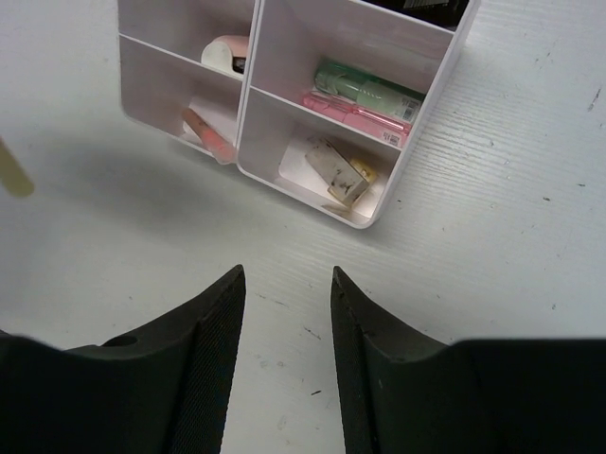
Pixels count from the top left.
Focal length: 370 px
> What depth would a depth sensor at the camera report for the orange stick near (209, 132)? Answer in mm.
Roughly 243 mm from the viewpoint.
> How far does the spot at pixel (102, 237) lie from the point of view of this shot? Answer in mm.
Around 356 mm.
> What depth would a depth sensor at the camera report for the spot at pixel (522, 197)? Answer in mm.
Looks like 254 mm.
> Taking 100 mm as the threshold, is the pink marker near (355, 113) beyond it from the camera? (Y/N)
Y
> How far back from the lens is the green marker near (369, 87)? Answer in mm.
262 mm.
> Tell me the distance from the viewpoint to the spot at pixel (307, 197). Answer in mm.
Close to 251 mm.
> how far away is the spot at pixel (300, 289) from the camera in this shot
Answer in mm.
Looks like 303 mm.
> The spot at pixel (566, 189) — depth? Answer in mm.
Estimated at 246 mm.
